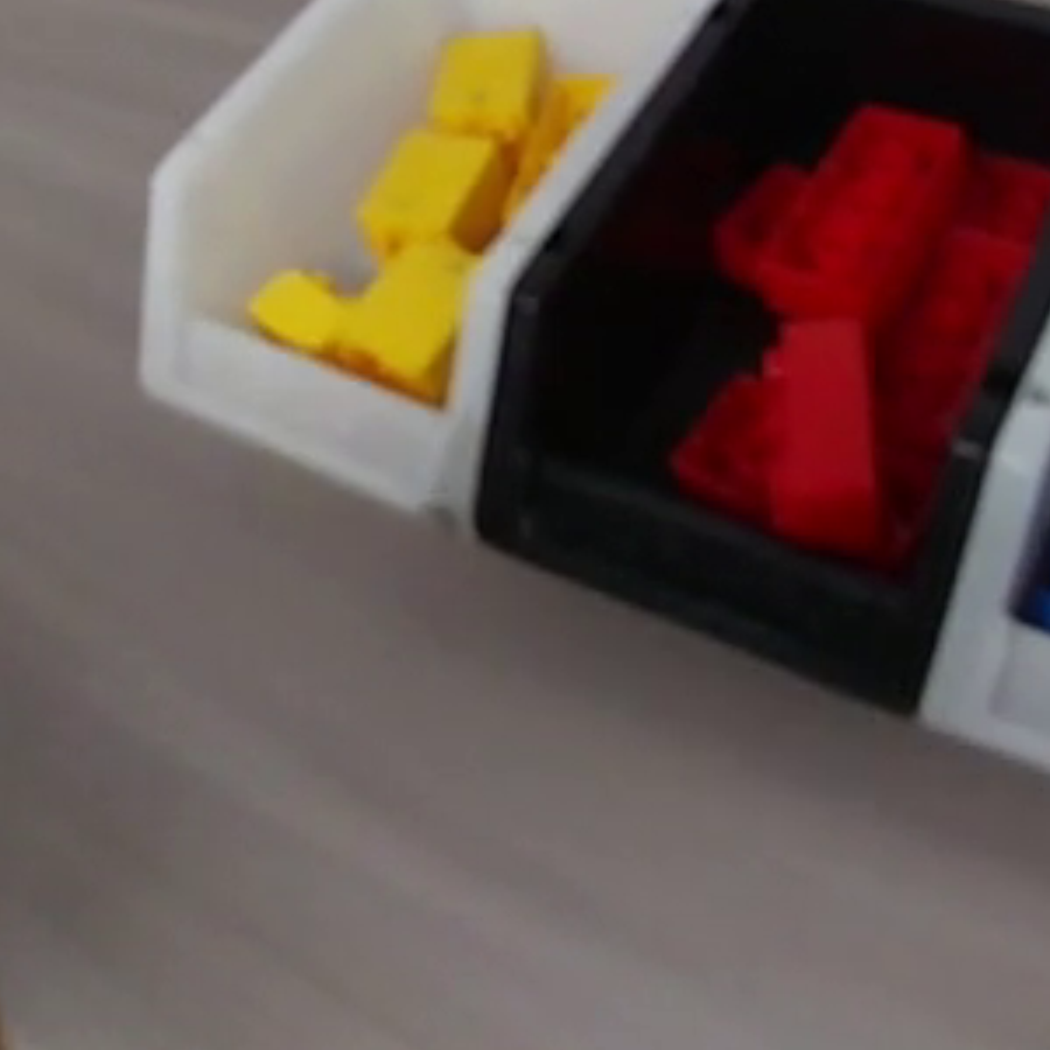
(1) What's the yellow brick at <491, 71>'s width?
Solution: approx. 35 millimeters
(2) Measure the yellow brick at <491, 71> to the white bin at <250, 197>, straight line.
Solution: approx. 93 millimeters
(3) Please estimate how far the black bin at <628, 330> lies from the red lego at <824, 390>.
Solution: approx. 66 millimeters
